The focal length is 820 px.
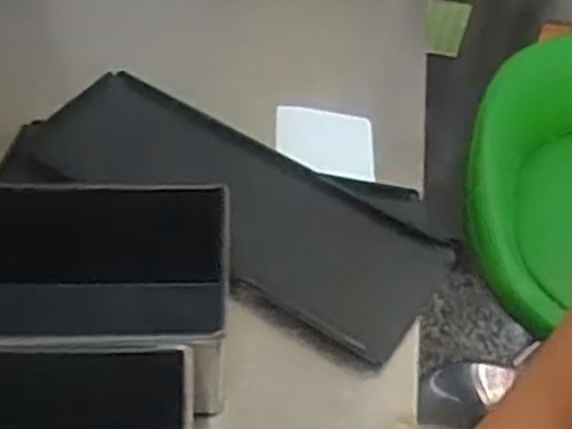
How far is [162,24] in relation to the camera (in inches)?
45.51

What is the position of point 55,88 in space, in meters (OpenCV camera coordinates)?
(-0.334, -0.182, 1.181)

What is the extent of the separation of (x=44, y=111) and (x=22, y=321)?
598 millimetres

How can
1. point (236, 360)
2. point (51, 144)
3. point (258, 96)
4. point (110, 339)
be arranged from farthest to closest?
1. point (258, 96)
2. point (51, 144)
3. point (236, 360)
4. point (110, 339)

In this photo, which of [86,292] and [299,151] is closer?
[86,292]

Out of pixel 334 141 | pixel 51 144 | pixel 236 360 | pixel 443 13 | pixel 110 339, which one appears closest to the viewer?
pixel 110 339

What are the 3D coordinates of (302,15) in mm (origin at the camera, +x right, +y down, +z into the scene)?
(24, -299, 1225)

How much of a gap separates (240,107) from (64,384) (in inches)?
28.08

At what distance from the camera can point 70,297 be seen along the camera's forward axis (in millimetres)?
682

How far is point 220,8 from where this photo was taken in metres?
1.164

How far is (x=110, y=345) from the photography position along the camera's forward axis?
522 millimetres

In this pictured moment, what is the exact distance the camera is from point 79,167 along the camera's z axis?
2.488ft

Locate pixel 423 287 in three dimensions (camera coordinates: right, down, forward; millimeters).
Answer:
(137, 72, 815)

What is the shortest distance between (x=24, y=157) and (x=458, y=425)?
95.9cm

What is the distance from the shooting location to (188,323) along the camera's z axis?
2.268 feet

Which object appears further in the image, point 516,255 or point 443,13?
point 443,13

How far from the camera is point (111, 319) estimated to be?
26.85 inches

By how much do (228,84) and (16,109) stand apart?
319 millimetres

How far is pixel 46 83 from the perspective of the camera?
116.5 centimetres

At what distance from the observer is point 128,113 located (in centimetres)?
78.3

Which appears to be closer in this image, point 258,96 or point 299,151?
point 299,151

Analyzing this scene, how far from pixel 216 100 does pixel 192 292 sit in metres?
0.650

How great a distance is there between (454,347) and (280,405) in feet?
3.415
